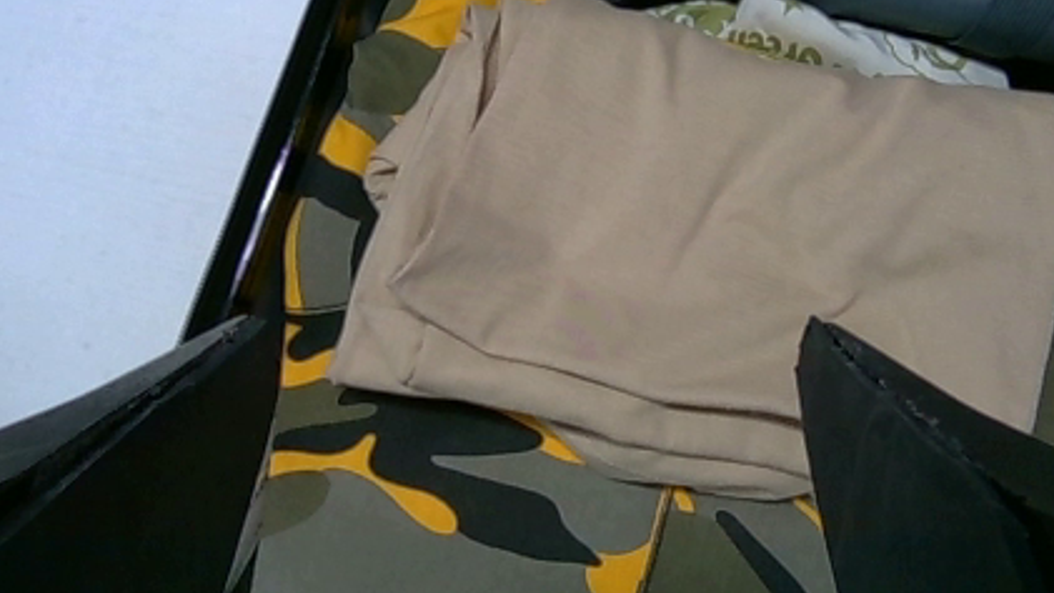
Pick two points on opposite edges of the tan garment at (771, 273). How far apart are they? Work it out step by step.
Real span ≈ 23.3 cm
Edges: (365, 187), (1051, 332)
Span in pixels = √((1051 - 365)² + (332 - 187)²) = 701 px
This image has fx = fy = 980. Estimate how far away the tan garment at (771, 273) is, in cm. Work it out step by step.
Distance from the camera = focal length · real span / span in pixels = 980 · 23.3 / 701 = 32.6 cm
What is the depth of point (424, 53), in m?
0.367
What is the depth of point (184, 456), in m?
0.114
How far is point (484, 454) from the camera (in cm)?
34.5
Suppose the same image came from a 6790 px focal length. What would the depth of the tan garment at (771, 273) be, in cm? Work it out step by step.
Distance from the camera = focal length · real span / span in pixels = 6790 · 23.3 / 701 = 225.7 cm
